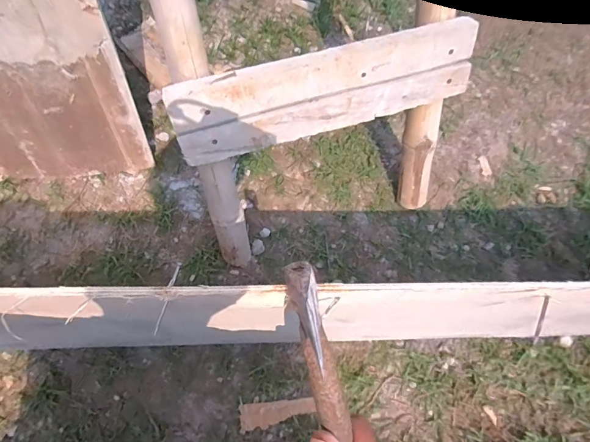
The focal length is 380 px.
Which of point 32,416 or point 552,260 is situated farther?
point 552,260

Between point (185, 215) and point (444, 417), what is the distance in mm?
560

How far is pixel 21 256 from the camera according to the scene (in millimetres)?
690

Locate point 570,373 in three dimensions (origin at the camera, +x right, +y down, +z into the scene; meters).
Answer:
(0.454, 0.253, 0.631)

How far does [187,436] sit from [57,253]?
39.6cm

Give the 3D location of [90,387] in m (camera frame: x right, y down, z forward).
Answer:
(-0.320, 0.260, 0.597)

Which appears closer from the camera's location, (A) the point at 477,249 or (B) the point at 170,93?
(B) the point at 170,93

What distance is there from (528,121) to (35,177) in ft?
3.40

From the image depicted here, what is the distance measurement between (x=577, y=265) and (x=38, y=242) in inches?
39.33

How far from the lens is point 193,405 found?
0.59 m

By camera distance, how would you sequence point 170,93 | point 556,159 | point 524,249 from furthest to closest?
point 556,159, point 524,249, point 170,93

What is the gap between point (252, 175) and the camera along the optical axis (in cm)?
78.4

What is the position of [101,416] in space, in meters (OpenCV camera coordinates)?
(-0.292, 0.295, 0.577)

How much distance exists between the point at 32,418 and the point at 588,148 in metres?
1.18

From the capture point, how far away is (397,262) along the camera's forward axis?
0.72 metres

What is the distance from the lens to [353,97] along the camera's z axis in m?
0.52

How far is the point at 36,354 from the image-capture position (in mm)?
613

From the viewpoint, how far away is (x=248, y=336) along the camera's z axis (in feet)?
2.06

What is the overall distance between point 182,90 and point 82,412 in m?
0.50

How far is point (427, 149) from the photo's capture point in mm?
657

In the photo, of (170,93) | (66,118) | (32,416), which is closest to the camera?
(170,93)

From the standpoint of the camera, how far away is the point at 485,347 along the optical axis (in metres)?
0.65
